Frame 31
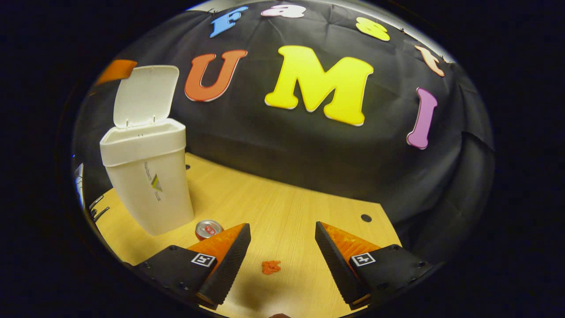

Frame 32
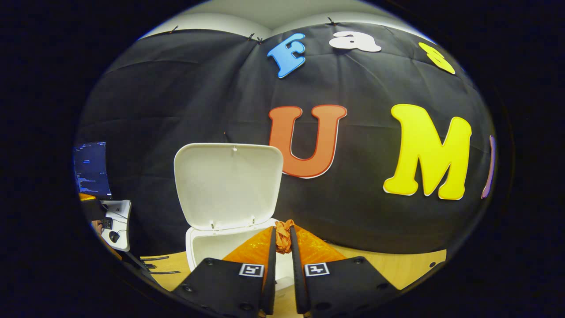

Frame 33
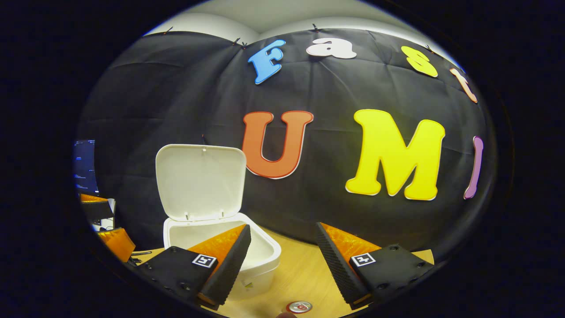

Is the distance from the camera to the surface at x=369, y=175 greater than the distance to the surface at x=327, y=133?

no

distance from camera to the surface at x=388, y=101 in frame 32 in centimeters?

39.8 cm

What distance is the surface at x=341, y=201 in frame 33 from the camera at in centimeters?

54.1 cm

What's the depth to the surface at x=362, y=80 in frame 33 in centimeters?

48.2 cm

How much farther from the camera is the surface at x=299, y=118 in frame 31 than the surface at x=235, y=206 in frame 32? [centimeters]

21.9 cm

